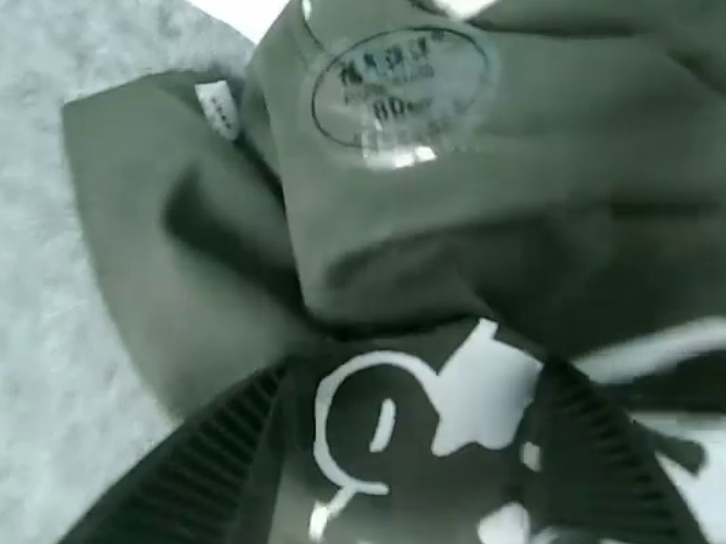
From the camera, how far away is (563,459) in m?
0.095

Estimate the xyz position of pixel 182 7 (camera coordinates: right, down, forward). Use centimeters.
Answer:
(-4.6, -6.7, 15.5)

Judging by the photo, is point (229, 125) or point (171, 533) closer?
point (171, 533)

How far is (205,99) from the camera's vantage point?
152 millimetres

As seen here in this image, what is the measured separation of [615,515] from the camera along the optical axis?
0.274 feet

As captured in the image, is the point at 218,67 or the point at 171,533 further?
the point at 218,67

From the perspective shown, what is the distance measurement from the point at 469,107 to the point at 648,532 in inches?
3.42

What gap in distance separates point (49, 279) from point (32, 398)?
3.4 centimetres

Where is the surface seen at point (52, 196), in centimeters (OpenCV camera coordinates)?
(-8.2, -2.0, 16.1)

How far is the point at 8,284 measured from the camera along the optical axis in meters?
0.164

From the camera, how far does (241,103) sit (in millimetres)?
154

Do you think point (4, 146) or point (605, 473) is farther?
point (4, 146)

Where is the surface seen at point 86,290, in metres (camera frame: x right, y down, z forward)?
(-0.074, 0.005, 0.165)

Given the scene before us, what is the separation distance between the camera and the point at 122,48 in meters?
0.156

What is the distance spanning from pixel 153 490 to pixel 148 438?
0.089m

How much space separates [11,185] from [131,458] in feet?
0.264

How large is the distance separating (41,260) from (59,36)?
58 mm

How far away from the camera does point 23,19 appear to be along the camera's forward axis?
0.155 metres

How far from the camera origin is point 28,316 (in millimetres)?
165

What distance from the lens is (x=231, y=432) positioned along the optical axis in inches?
4.04

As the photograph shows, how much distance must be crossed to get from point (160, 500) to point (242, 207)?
7.5 cm
